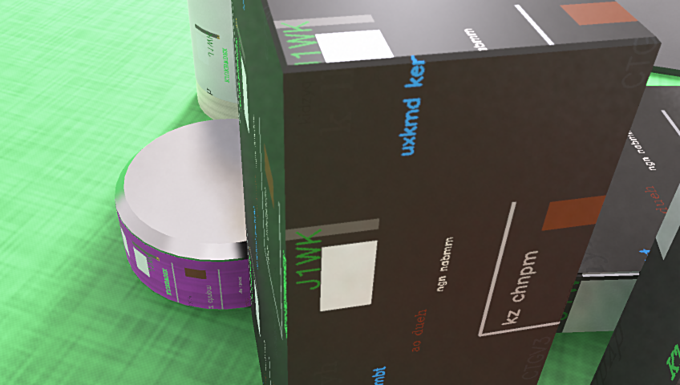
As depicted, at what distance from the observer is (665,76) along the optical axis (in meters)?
0.42

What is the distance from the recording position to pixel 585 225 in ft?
0.45

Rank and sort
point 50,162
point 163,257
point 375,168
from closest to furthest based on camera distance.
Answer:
point 375,168 → point 163,257 → point 50,162

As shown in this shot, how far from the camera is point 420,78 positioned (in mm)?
107

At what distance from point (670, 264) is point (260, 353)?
130 millimetres

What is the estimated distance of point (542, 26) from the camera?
113 mm

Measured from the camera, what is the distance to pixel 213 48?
0.34 metres

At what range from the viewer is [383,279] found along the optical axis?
0.440 ft

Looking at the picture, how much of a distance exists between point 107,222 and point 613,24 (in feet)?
0.80

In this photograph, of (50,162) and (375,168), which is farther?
(50,162)

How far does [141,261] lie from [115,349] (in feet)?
0.11

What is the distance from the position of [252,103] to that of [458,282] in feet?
0.19

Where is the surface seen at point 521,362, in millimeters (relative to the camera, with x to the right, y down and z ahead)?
(41, 39, 163)

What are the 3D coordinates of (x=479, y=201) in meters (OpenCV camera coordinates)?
(0.025, 0.002, 0.126)

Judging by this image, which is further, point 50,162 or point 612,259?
point 50,162

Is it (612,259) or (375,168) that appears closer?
(375,168)

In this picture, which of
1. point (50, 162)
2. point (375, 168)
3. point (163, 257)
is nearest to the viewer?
point (375, 168)

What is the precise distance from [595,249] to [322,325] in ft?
0.51

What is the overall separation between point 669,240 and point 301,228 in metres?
0.12

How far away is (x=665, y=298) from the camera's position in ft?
0.63

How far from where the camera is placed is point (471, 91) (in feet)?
0.36

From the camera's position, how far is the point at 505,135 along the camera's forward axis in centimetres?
11.8

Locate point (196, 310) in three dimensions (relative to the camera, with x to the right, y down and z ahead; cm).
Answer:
(-5.5, 4.5, 27.2)
